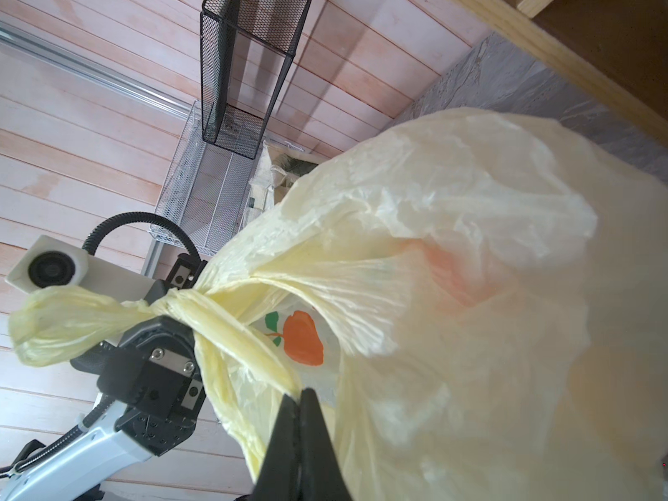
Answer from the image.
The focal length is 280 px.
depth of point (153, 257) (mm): 653
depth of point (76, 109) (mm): 634
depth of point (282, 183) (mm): 379
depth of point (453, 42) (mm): 491
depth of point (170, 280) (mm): 202
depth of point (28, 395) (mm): 541
